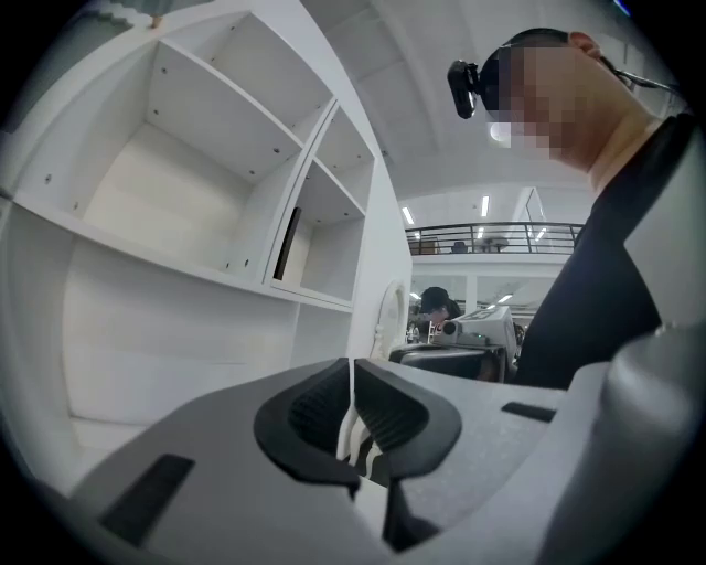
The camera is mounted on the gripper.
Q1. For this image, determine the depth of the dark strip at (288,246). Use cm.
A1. 38 cm

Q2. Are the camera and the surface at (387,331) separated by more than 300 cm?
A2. no

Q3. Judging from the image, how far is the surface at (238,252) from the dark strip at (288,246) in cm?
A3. 12 cm

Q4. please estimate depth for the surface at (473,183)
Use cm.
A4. 342 cm

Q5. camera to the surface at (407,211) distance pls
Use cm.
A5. 457 cm

